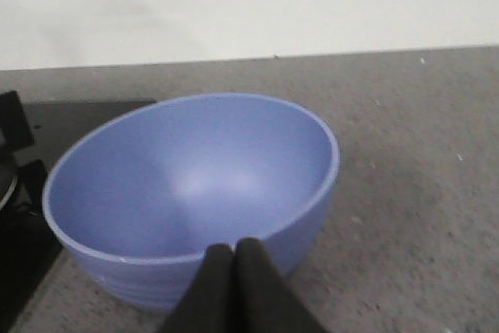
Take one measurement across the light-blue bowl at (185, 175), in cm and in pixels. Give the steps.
Real size ≈ 13.4 cm
Edge pixels: (58, 238), (338, 152)
Size in pixels = sqrt((338 - 58)^2 + (238 - 152)^2) = 293 px
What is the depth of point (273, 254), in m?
0.212
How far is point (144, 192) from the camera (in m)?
0.320
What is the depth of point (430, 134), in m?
0.379
